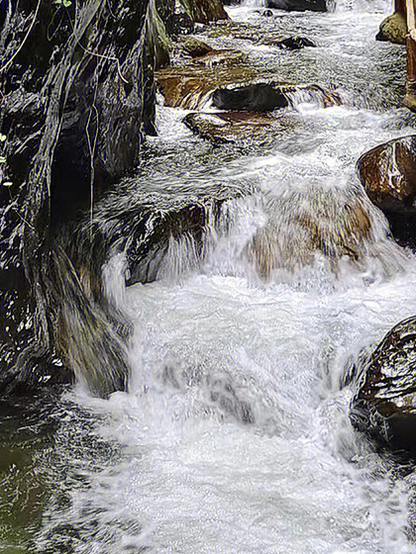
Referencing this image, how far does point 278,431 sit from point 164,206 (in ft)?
9.56

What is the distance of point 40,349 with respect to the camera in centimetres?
692

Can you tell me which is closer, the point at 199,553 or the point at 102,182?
the point at 199,553

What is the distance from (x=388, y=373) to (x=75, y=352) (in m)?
2.65

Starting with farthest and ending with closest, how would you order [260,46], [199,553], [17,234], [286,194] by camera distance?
[260,46] → [286,194] → [17,234] → [199,553]

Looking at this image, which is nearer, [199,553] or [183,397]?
[199,553]

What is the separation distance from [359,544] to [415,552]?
1.18 ft

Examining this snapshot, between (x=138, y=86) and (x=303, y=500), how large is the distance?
5635mm

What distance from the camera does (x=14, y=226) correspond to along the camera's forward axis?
21.7 ft

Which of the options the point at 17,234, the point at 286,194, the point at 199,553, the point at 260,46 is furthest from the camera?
the point at 260,46

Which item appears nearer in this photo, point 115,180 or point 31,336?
point 31,336

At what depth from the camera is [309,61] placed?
13139 millimetres

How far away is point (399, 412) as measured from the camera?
6315 mm

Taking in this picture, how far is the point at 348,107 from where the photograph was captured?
37.3 feet

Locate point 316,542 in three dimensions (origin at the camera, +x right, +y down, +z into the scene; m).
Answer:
(0.71, 1.73, 5.73)

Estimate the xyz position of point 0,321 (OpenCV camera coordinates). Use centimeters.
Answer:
(-162, 33, 651)

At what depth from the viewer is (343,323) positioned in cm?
779

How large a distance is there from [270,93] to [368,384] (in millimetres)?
5923

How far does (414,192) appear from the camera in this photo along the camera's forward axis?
8.74 m

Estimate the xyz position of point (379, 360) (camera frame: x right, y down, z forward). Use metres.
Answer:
(1.36, 0.65, 6.67)

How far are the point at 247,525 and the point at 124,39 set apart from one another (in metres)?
5.37

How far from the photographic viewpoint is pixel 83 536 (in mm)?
5738

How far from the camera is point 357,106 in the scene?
1136 cm
